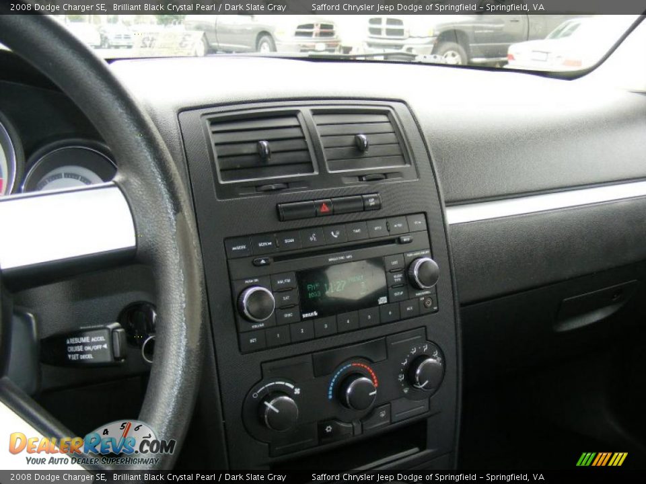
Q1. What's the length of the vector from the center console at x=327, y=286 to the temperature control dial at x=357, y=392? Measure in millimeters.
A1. Roughly 105 mm

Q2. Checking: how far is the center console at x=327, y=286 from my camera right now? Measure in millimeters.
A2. Roughly 1085 mm

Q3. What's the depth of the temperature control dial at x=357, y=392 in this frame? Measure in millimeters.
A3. Roughly 1084 mm

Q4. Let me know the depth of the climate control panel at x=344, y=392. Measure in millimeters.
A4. Roughly 1086 mm

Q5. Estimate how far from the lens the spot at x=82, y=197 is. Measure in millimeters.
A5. Roughly 873 mm

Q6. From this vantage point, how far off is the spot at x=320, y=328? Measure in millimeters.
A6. Roughly 1083 mm

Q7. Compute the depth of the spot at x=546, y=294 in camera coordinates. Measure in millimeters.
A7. Roughly 1349 mm

